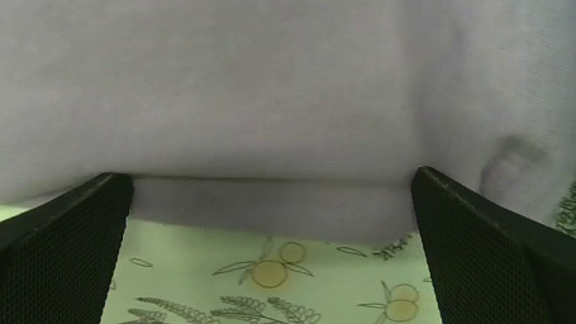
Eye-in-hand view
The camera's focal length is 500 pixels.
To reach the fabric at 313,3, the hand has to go right.
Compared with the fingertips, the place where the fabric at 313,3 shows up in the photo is higher.
